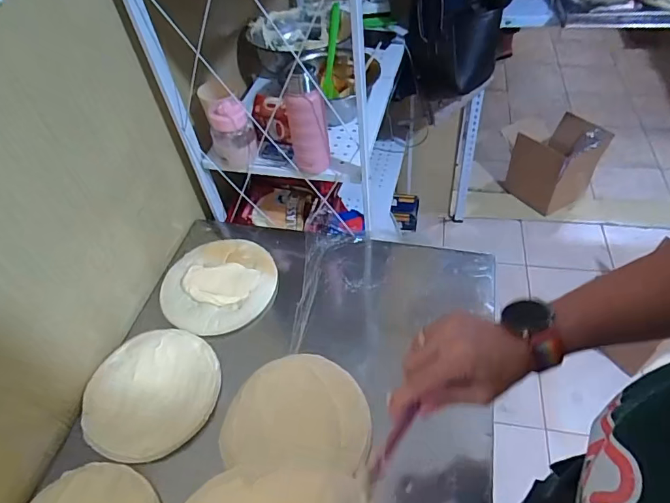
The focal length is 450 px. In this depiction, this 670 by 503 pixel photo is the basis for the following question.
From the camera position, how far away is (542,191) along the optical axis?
179.7 cm

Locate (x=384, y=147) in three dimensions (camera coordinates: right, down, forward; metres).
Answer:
(0.159, -0.328, 1.430)

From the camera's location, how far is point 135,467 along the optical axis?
2.068 feet

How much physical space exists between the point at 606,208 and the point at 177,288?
66.37 inches

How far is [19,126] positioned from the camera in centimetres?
53.0

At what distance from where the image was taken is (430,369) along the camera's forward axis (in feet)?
1.186

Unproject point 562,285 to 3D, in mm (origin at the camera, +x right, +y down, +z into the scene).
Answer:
(802, 119, 1586)

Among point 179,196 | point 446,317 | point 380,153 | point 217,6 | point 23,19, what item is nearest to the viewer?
point 446,317

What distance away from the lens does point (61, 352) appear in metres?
0.664

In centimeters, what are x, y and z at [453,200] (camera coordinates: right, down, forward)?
(49.0, -21.0, 186.3)

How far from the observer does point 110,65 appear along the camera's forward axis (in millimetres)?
657

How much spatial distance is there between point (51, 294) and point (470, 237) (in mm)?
1494

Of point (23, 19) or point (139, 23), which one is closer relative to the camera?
point (23, 19)

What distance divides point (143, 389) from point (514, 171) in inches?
60.56

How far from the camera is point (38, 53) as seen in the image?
545 millimetres

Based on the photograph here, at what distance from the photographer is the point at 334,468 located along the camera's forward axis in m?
0.579

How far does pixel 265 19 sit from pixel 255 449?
3.167 feet

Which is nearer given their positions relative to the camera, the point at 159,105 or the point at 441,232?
the point at 159,105

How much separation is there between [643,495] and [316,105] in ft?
2.067

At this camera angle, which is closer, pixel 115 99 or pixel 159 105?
pixel 115 99

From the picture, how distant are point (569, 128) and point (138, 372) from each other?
5.652 feet

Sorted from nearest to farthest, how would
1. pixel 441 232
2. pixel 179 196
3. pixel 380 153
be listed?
pixel 179 196 → pixel 380 153 → pixel 441 232

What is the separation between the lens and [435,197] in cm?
182.5
